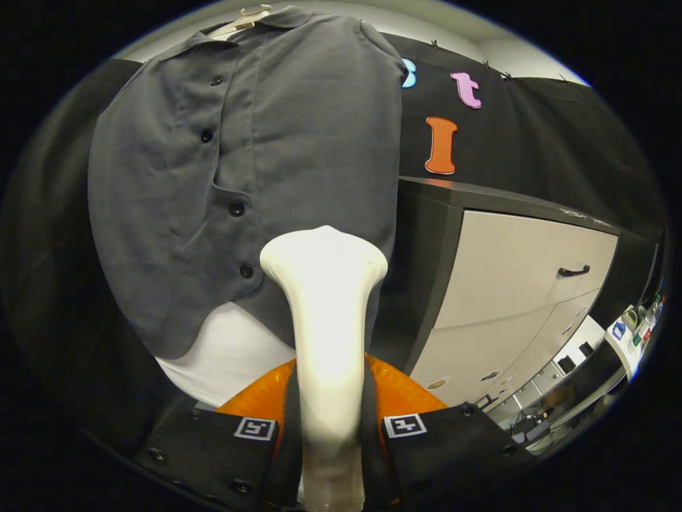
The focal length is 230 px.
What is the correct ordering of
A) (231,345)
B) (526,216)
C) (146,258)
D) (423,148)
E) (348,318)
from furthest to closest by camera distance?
(423,148)
(231,345)
(146,258)
(526,216)
(348,318)

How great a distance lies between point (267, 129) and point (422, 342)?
33.3 cm

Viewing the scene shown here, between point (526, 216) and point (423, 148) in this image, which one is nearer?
point (526, 216)

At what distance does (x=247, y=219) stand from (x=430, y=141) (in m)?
1.02

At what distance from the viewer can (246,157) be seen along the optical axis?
8.59 inches

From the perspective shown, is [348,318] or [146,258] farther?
[146,258]

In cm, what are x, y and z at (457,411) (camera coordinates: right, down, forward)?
(4.7, 6.8, 6.2)

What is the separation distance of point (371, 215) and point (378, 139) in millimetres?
97

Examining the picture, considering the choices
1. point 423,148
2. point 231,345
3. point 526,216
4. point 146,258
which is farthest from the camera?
point 423,148

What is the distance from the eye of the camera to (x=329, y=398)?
0.298 ft

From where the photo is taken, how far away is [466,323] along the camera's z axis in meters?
0.25

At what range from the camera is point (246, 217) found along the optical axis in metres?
0.23

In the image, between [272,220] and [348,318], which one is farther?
[272,220]

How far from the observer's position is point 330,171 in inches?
9.14

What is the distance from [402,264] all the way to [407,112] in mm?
971

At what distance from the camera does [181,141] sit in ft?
0.64

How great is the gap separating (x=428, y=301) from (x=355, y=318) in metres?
0.13

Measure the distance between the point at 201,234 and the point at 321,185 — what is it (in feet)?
0.48

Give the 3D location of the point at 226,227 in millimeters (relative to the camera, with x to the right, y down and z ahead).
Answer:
(-123, -36, 227)

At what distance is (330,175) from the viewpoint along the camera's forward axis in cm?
23.3

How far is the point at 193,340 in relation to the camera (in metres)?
0.27

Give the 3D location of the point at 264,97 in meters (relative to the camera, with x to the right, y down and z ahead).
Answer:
(-0.085, -0.211, 0.197)

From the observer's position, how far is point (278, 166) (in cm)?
22.6
